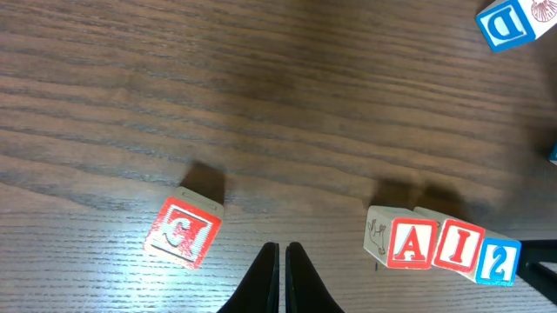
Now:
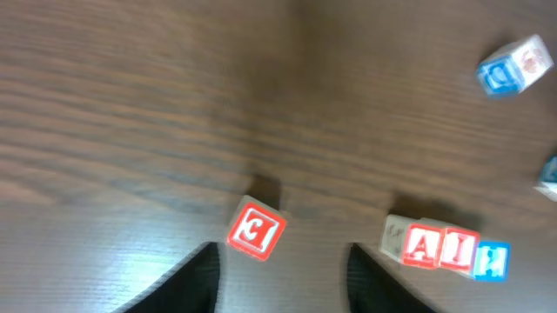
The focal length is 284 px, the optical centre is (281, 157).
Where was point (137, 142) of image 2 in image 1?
[31, 124]
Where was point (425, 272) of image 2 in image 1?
[412, 272]
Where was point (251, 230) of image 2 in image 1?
[176, 233]
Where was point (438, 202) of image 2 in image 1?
[426, 187]
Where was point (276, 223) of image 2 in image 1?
[208, 224]
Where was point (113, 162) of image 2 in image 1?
[0, 150]
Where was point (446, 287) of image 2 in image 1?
[438, 288]
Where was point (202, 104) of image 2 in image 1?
[116, 73]
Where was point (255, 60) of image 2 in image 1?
[184, 14]
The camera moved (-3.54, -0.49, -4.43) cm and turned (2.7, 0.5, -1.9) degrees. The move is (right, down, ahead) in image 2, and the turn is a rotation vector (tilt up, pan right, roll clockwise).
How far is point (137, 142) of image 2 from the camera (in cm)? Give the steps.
Same point in image 1: (31, 124)
Lens distortion: small
Corrected for the turn = (31, 124) rotated by (-2.7, -0.5, 1.9) degrees = (29, 129)
Shift in x = 29 - 137 = -108 px
Pixels from centre = 29 - 281 = -252 px
Depth = (focal length · move right - pixels from centre · move ahead) / shift = (284 · (-3.54) - (-252) · (-4.43)) / (-108) = (-1005.36 - 1116.36) / (-108) = -2121.72 / (-108) = 19.6 cm
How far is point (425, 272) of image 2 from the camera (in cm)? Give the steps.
Same point in image 1: (412, 272)
Lens distortion: small
Corrected for the turn = (412, 272) rotated by (-2.7, -0.5, 1.9) degrees = (408, 292)
Shift in y = 292 - 272 = 20 px
Pixels from centre = 292 - 157 = 135 px
Depth = (focal length · move down - pixels from centre · move ahead) / shift = (284 · (-0.49) - 135 · (-4.43)) / 20 = (-139.16 - (-598.05)) / 20 = 458.89 / 20 = 22.9 cm
